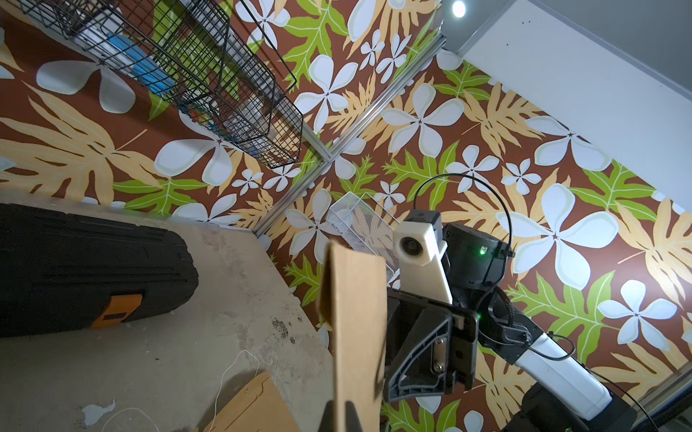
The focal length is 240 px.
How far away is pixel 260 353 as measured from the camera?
0.51 m

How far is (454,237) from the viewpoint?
297 millimetres

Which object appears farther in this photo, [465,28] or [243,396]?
[465,28]

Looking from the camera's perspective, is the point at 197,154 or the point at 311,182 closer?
the point at 197,154

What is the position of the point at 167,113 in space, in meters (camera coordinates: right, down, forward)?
(-0.324, -0.171, 0.444)

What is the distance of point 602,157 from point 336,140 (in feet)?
2.48

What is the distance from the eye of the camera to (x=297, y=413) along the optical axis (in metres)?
0.48

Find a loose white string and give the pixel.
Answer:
[229, 370]

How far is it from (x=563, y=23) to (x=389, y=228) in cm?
80.1

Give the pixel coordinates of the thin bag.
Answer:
(360, 317)

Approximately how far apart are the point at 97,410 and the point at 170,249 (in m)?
0.21

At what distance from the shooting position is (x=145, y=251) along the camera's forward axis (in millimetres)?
378

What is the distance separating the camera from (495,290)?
304 mm

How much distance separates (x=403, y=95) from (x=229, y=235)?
725mm

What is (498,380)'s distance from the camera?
25.02 inches

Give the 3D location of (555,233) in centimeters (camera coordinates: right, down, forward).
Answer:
(56.6, 4.9, 64.8)

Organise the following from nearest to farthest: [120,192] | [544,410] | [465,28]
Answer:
1. [544,410]
2. [120,192]
3. [465,28]

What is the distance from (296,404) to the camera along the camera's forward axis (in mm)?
495

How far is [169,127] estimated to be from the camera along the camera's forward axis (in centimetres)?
46.2
